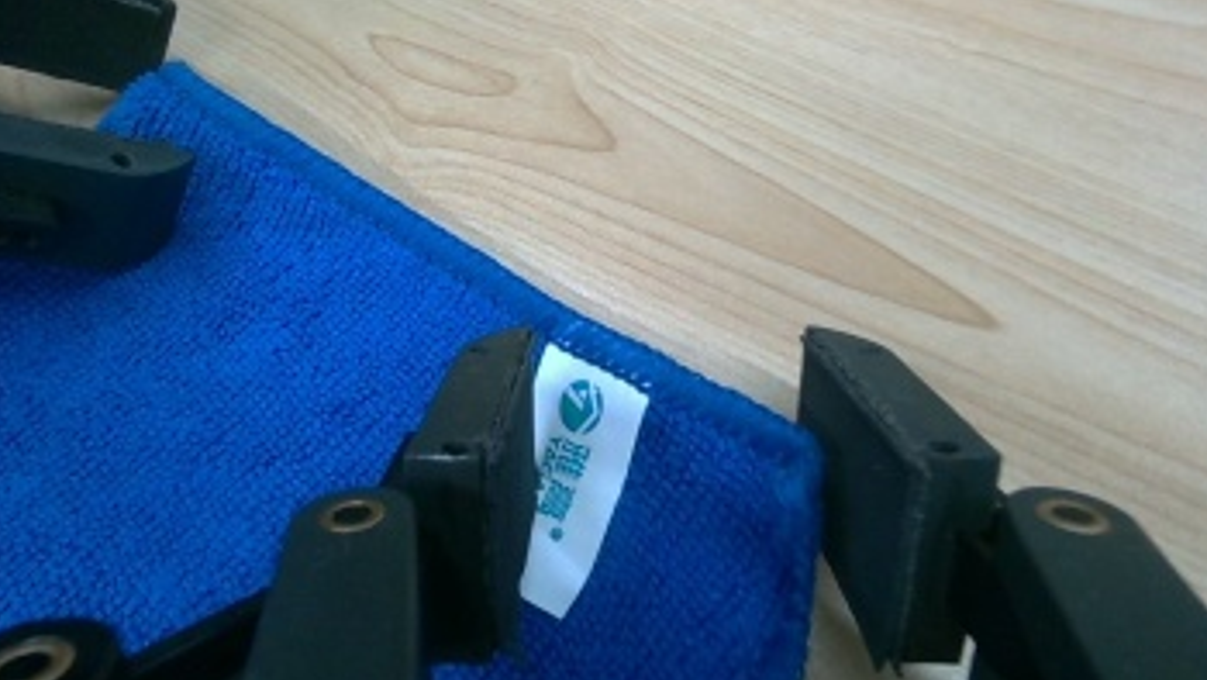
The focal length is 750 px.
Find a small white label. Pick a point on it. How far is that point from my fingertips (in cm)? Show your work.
Where the fingertips would meet: pixel (664, 384), depth: about 11.2 cm
Small white label: pixel (574, 481), depth: about 8.9 cm
Ahead = object depth - fingertip depth = 8.9 - 11.2 = -2.3 cm
Right of the fingertips: about -1.3 cm
Down from the fingertips: about 1.0 cm
Straight-line distance = sqrt(ahead^2 + right^2 + down^2) = sqrt((-2.3)^2 + (-1.3)^2 + 1.0^2) = 2.8 cm
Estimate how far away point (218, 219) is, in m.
0.12
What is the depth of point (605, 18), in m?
0.15
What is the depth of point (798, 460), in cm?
8.5
